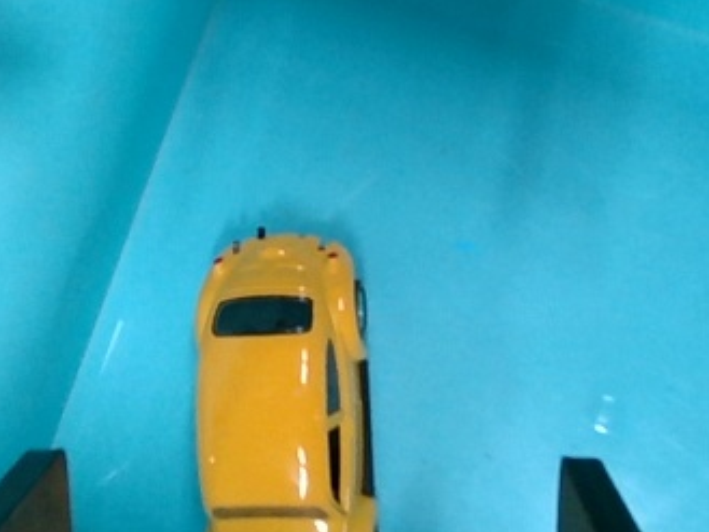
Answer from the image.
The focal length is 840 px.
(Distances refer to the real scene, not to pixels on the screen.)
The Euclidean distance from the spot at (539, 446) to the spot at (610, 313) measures 0.04 m.
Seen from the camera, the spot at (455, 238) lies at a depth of 0.24 m.
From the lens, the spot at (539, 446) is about 0.24 m away.
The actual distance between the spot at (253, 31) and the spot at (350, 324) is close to 0.09 m.
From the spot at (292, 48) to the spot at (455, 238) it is 0.07 m.
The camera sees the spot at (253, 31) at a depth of 0.25 m.
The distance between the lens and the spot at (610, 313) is 0.24 m.
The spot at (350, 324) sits 0.23 m from the camera.
